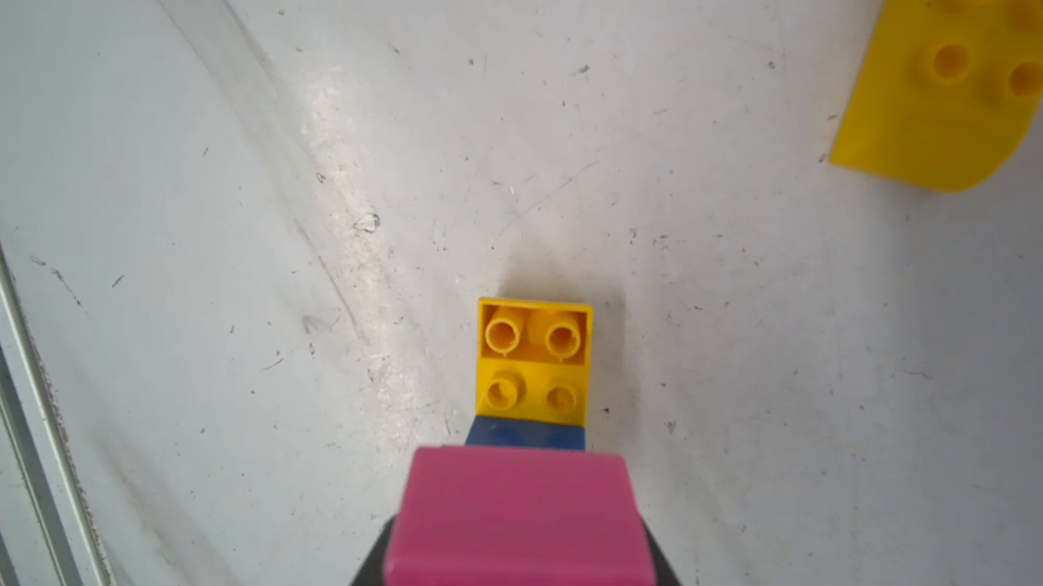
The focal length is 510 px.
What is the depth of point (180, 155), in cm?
16.4
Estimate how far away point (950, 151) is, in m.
0.12
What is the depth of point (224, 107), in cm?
16.0
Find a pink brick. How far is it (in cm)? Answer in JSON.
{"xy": [517, 562], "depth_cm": 6.2}
